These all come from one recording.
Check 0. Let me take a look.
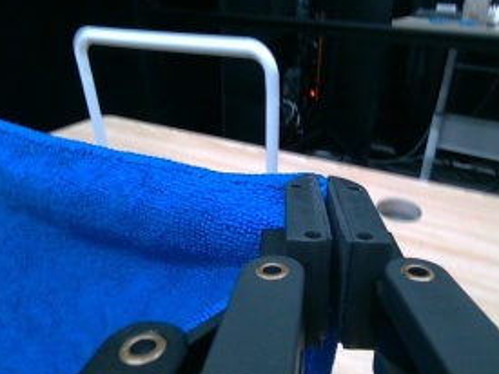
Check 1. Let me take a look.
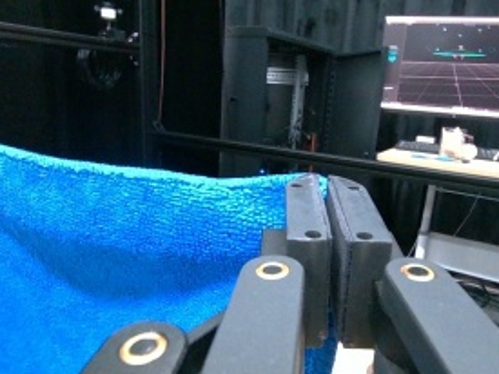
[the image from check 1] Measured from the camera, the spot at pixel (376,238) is 0.08 meters away.
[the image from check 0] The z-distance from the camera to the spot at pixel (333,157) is 2.07 meters.
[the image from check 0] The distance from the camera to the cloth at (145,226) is 0.14 meters.
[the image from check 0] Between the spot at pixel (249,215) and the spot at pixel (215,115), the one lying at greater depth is the spot at pixel (215,115).
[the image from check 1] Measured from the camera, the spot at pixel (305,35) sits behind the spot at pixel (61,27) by 0.74 meters.
